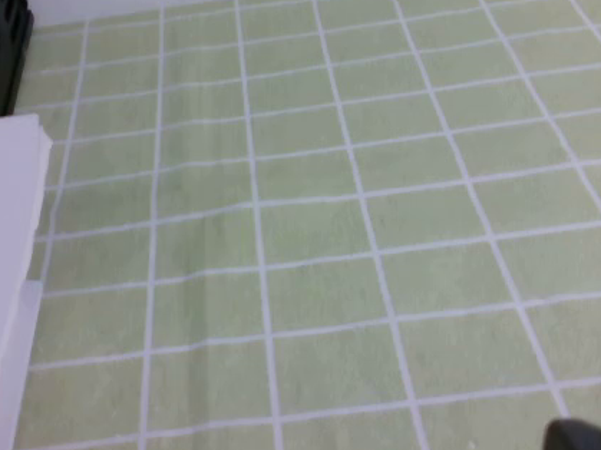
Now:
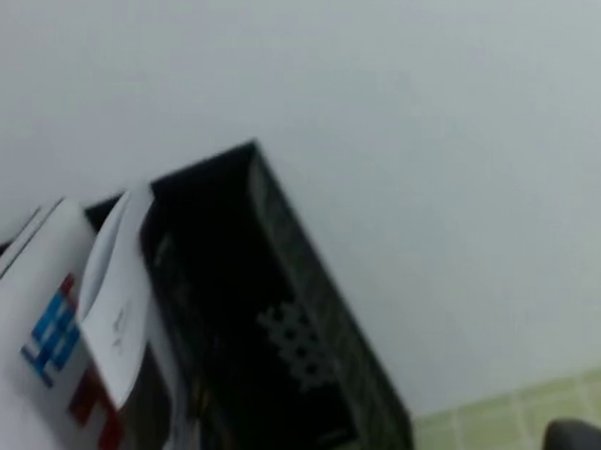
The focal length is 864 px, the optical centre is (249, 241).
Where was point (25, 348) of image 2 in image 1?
out of view
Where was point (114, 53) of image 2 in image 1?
out of view
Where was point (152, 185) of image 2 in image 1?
out of view
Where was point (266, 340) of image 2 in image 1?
out of view
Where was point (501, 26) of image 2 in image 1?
out of view
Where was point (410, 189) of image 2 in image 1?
out of view
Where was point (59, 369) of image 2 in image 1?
out of view
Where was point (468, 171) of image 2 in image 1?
out of view
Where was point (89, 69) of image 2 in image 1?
out of view
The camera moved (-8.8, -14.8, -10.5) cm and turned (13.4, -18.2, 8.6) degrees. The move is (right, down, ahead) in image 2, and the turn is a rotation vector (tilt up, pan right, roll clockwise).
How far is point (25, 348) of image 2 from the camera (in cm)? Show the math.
Same point in image 1: out of view, so can't triangulate
Estimated depth ≈ 49.2 cm
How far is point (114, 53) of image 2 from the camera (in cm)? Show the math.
Same point in image 1: out of view, so can't triangulate
Estimated depth ≈ 56.1 cm
